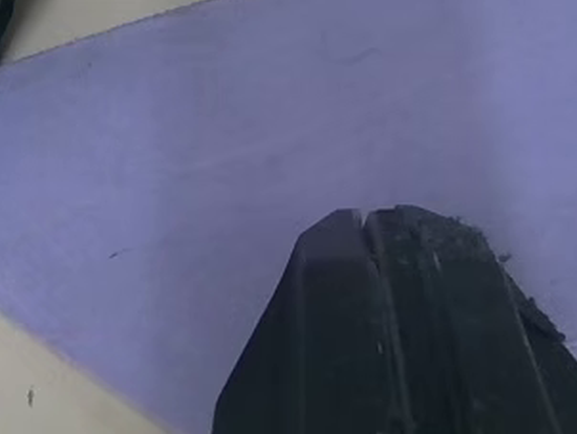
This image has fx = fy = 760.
The real-world distance between the spot at pixel (x=379, y=421) and the spot at pixel (x=386, y=276) is approximately 16 millimeters.
The estimated depth of the spot at pixel (x=132, y=360) from the camera is 97 millimeters.
The spot at pixel (x=547, y=220) lies at roughly 99 millimeters from the camera.
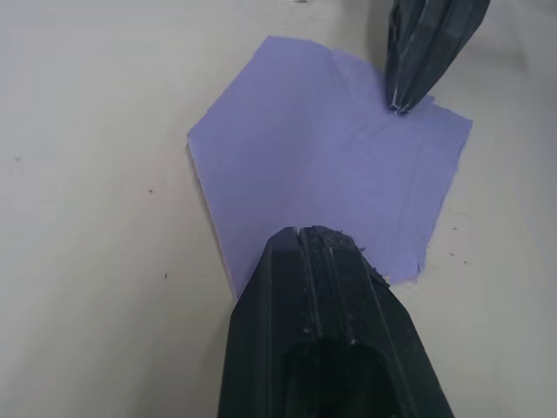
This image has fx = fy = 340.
The real-world distance between the spot at pixel (x=150, y=351) and the spot at pixel (x=335, y=209) is approximately 63 millimeters.
The estimated depth of the spot at pixel (x=335, y=209) from the camera is 105 millimeters.
The spot at pixel (x=367, y=171) lies at roughly 115 millimeters from the camera.
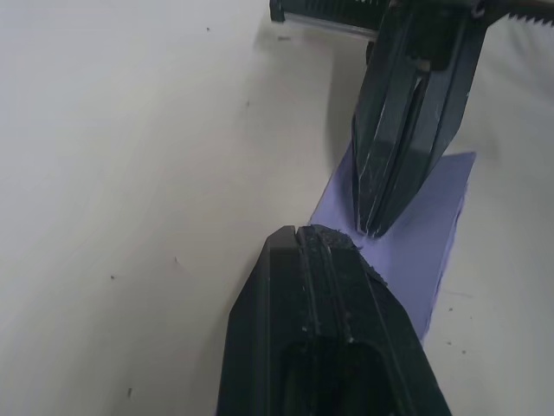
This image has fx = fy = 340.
The real-world distance between the spot at pixel (x=135, y=236) and the spot at pixel (x=353, y=187) is approximately 70 millimeters.
The estimated depth of the spot at pixel (x=437, y=239) from the camera is 106 millimeters.
The spot at pixel (x=155, y=320) lies at roughly 90 millimeters from the camera.
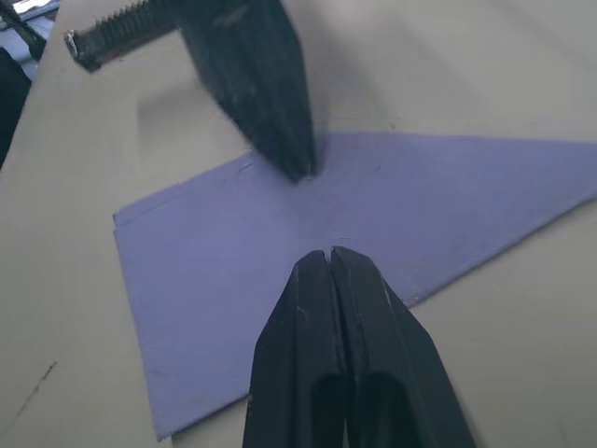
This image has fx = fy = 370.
The real-world distance between the spot at pixel (x=505, y=340) and the spot at pixel (x=163, y=206) is approximately 103 millimeters.
The estimated depth of the spot at pixel (x=505, y=340) from the camera is 80 millimeters.
The spot at pixel (x=437, y=41) lies at roughly 138 millimeters from the camera.
